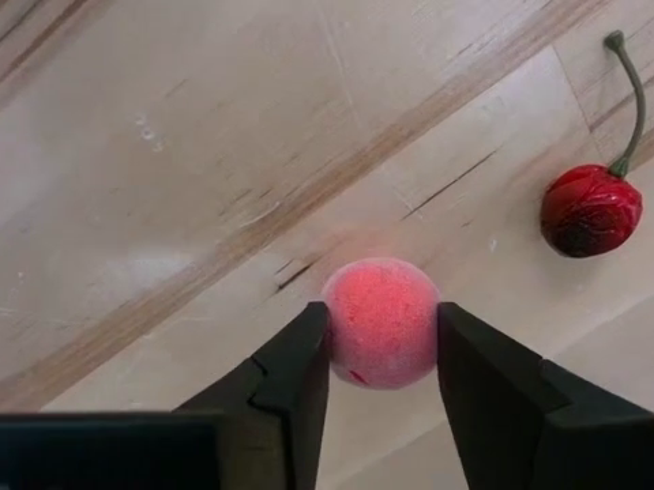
Check if the spot at pixel column 412, row 290 is closer to camera than the spot at pixel column 138, row 358.
[A] No
[B] Yes
[B]

how far away is the small pink ball at column 379, row 323 from the camera in this shot
[A] 1 centimeter
[B] 10 centimeters
[C] 5 centimeters
[D] 3 centimeters
[B]

How far into the scene is the stemmed cherry at column 587, row 211, counting from the camera?
[A] 21 centimeters
[B] 42 centimeters
[C] 10 centimeters
[D] 83 centimeters
[C]

what is distance between the small pink ball at column 379, row 323 and the stemmed cherry at column 587, row 211
[A] 3 centimeters
[B] 6 centimeters
[C] 1 centimeter
[B]

Compute the depth of the spot at pixel column 294, row 368 in camera coordinates.
[A] 4 centimeters
[B] 24 centimeters
[C] 13 centimeters
[D] 7 centimeters
[D]

Please report the distance between the lens and the spot at pixel column 324, row 31.
[A] 37 centimeters
[B] 10 centimeters
[C] 19 centimeters
[B]

Which of the spot at pixel column 247, row 70 and the spot at pixel column 526, row 225 is at the front, depth-wise?
[A] the spot at pixel column 526, row 225
[B] the spot at pixel column 247, row 70
[B]

In this picture, how far from the camera is the spot at pixel column 323, row 185?
[A] 1 centimeter
[B] 3 centimeters
[C] 11 centimeters
[D] 5 centimeters
[C]

